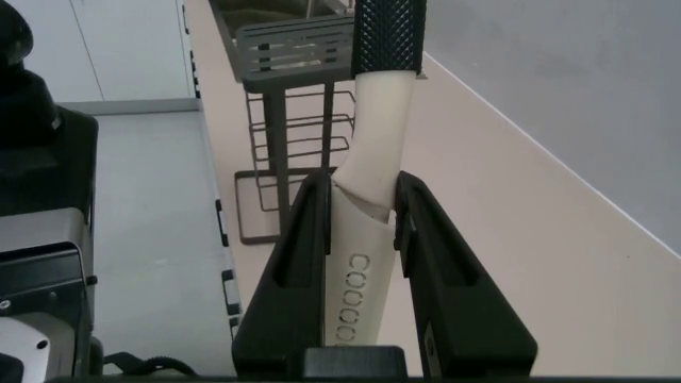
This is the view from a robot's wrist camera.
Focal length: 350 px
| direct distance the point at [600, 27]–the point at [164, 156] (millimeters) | 1598 |
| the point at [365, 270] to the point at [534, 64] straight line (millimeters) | 706 |
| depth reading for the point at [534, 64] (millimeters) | 661 |
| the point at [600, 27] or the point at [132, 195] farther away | point at [132, 195] |
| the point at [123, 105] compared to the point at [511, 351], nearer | point at [511, 351] |
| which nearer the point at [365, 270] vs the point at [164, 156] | point at [365, 270] |
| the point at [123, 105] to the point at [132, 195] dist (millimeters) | 585 |
